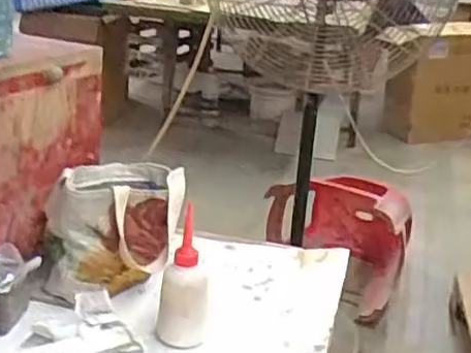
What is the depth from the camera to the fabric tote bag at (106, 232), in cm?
96.3
